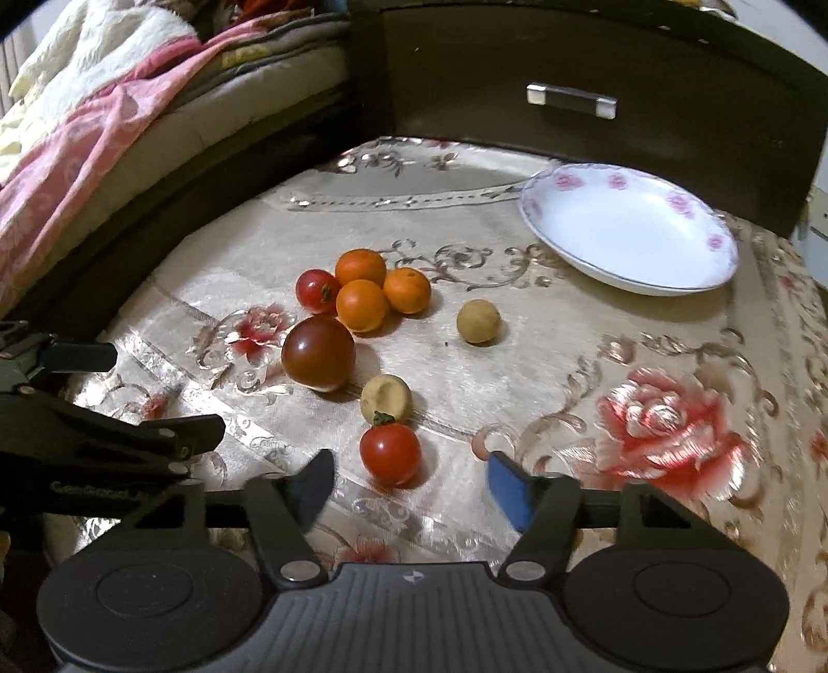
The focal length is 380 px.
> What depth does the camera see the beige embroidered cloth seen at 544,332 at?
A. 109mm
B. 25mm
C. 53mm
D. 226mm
D. 226mm
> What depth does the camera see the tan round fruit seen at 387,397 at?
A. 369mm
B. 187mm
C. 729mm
B. 187mm
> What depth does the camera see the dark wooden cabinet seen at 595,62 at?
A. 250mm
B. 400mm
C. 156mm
A. 250mm
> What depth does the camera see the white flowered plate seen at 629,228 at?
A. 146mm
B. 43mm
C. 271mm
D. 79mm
C. 271mm
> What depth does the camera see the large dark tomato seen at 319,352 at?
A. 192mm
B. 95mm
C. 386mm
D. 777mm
A. 192mm
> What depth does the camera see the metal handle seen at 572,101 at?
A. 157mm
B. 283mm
B. 283mm
